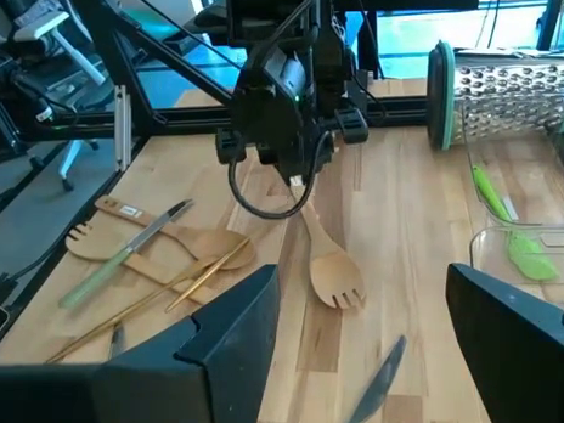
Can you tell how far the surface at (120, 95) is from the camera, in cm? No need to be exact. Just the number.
74
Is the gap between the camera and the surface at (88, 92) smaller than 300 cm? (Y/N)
Y
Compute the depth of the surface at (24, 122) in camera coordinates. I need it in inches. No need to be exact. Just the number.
34
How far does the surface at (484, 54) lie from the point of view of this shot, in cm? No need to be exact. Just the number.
53
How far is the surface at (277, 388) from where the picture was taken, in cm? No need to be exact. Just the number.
39
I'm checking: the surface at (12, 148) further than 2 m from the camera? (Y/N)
Y
